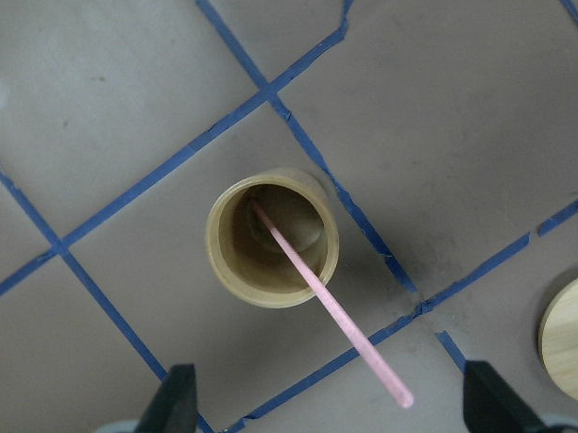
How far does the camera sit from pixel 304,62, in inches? I'd estimate 14.5 in.
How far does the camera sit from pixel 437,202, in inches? I'd estimate 15.0 in.
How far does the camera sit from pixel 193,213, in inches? I'd estimate 15.5 in.
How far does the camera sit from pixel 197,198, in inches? I'd estimate 15.4 in.
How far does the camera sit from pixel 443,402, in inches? I'd estimate 16.2 in.
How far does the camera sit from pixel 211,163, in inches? I'd estimate 15.2 in.
